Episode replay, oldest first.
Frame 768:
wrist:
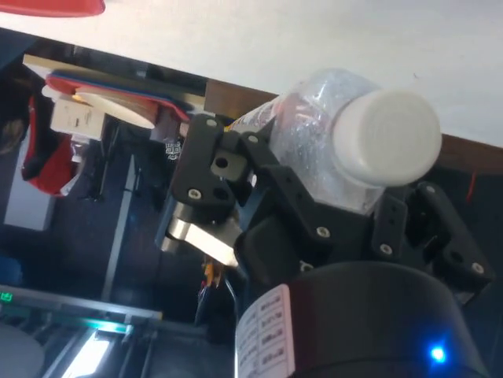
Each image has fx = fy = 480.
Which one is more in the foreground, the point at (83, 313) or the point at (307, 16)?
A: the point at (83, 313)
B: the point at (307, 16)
B

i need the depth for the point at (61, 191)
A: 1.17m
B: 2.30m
B

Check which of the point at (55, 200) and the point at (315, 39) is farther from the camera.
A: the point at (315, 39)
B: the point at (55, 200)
B

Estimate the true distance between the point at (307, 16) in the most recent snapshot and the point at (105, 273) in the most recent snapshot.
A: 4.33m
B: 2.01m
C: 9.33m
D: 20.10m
A

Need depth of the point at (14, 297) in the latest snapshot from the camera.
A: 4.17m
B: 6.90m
A

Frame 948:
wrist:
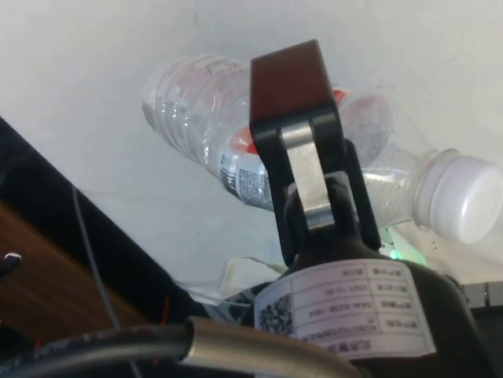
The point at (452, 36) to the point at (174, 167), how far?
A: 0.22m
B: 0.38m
B

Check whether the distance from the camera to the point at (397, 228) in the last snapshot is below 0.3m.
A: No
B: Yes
A

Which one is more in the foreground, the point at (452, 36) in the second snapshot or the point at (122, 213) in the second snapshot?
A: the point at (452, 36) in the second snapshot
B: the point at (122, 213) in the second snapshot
A

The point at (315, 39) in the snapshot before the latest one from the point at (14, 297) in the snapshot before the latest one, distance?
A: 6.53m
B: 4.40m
B

